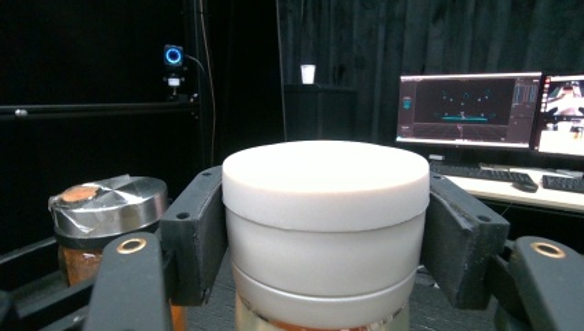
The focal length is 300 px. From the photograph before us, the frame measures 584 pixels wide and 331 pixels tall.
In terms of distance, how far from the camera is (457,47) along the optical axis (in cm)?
170.8

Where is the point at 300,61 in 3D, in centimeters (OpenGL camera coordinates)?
(7.3, 78.6, -223.3)

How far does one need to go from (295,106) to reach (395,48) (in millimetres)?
845

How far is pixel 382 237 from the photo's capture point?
2.60 inches

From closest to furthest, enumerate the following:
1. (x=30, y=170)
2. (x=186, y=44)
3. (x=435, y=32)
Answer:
(x=30, y=170), (x=186, y=44), (x=435, y=32)

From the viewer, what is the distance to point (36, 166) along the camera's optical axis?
84.3 centimetres

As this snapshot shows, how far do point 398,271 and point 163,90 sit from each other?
1.28 m

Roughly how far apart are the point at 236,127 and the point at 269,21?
45.5cm

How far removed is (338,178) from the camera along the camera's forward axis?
0.212 feet

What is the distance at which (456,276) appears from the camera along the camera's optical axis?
0.237 feet

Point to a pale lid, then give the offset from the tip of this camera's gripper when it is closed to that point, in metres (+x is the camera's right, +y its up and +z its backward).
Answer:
(325,177), offset (-0.002, 0.006, 0.047)

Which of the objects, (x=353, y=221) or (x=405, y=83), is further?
(x=405, y=83)

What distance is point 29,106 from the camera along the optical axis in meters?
0.78

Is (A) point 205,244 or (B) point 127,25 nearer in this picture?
(A) point 205,244

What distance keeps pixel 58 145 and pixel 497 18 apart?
204.8 centimetres

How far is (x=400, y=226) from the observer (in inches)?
2.68

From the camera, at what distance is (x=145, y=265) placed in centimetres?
6.2

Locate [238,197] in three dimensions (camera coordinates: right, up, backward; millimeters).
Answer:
(-12, -7, -71)
